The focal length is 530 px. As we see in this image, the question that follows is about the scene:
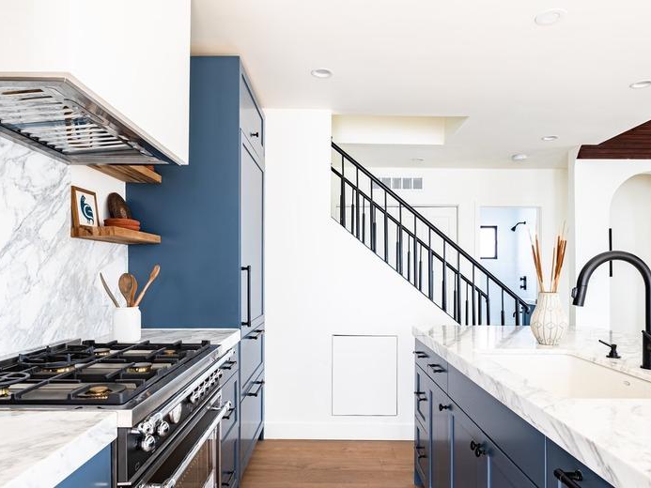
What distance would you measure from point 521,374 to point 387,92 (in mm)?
2312

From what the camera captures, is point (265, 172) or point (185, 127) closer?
point (185, 127)

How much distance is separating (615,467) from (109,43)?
1538 millimetres

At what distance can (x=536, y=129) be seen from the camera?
4581 mm

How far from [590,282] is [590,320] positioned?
0.38 meters

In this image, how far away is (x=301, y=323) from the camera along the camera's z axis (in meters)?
4.10

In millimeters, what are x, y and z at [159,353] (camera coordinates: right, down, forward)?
(-613, 404, 1947)

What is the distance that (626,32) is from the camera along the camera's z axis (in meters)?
2.70

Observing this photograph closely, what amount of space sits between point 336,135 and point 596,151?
2.61m

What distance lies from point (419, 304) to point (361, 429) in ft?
3.53

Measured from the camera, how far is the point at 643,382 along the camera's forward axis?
157 centimetres

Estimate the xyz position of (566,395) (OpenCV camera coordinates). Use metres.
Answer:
(0.91, 0.57, 1.97)

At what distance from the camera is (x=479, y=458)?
172 centimetres

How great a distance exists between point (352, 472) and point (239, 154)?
7.00 ft

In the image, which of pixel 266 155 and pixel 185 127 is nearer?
pixel 185 127

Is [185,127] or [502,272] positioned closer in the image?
[185,127]

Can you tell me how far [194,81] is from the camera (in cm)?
302

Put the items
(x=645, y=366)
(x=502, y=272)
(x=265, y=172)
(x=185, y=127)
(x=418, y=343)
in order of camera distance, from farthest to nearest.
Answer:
(x=502, y=272)
(x=265, y=172)
(x=418, y=343)
(x=185, y=127)
(x=645, y=366)

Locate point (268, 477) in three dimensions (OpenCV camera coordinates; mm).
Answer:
(-359, 1463, 3298)

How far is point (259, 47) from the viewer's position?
2.96 meters

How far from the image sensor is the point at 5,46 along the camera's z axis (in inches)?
49.4

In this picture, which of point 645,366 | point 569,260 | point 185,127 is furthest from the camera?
point 569,260

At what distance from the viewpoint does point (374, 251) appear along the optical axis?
165 inches
